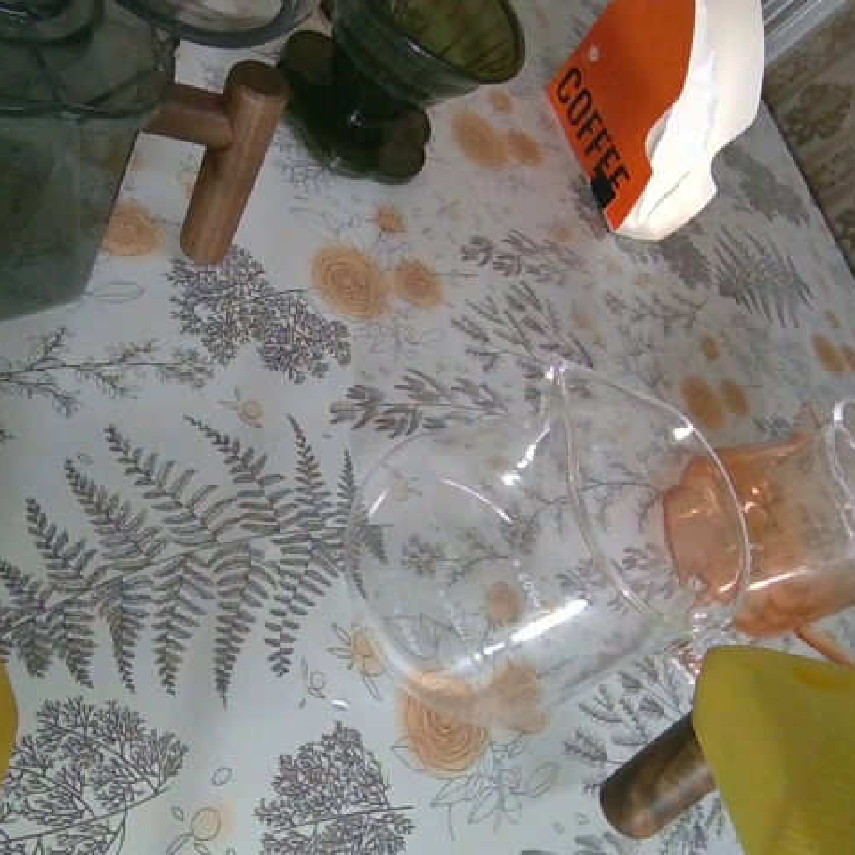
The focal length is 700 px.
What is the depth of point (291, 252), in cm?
31.9
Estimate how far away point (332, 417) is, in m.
0.29
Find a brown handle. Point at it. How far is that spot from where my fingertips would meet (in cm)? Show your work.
Where the fingertips would meet: pixel (356, 682), depth ≈ 9.4 cm
Brown handle: pixel (667, 775), depth ≈ 22.4 cm
Ahead = object depth − fingertip depth = 22.4 − 9.4 = 13.0 cm
Right of the fingertips ≈ 10.4 cm
Down from the fingertips ≈ 7.9 cm
Distance = √(ahead² + right² + down²) = √(13.0² + 10.4² + 7.9²) = 18.4 cm
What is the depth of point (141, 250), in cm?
27.9
